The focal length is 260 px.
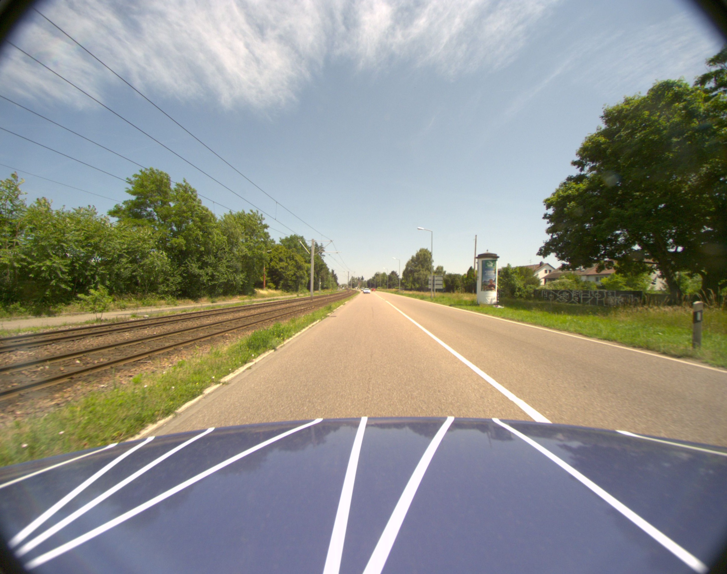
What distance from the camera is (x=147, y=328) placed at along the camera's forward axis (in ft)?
31.5

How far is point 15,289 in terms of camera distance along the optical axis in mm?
12879

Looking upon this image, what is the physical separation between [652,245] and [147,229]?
128 ft

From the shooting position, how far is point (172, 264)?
2218 centimetres

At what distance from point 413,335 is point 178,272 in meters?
23.9

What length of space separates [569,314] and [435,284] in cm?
2134

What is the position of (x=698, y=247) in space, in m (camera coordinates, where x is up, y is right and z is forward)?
(2.44, 19.08, 14.61)

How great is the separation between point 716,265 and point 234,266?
126 ft

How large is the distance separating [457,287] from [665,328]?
42725 mm

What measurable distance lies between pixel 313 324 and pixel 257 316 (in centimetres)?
430

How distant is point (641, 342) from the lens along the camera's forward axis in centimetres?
680

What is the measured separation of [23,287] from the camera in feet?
42.5

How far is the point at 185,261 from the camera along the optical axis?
77.4 ft

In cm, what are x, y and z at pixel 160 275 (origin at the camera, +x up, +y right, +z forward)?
(127, -1760, 2201)

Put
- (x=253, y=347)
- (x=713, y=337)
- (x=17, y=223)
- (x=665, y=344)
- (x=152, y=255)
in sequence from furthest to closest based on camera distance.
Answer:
(x=152, y=255), (x=17, y=223), (x=713, y=337), (x=665, y=344), (x=253, y=347)

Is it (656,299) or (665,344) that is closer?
(665,344)

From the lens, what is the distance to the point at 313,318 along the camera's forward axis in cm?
1359

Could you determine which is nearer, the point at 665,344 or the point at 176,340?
the point at 665,344

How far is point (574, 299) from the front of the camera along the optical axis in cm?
2890

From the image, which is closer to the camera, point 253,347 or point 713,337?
point 253,347

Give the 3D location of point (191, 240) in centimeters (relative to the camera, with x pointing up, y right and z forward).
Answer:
(439, -1561, 2292)

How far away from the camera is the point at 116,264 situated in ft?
59.7

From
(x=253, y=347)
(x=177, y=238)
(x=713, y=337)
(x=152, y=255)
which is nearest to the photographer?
(x=253, y=347)
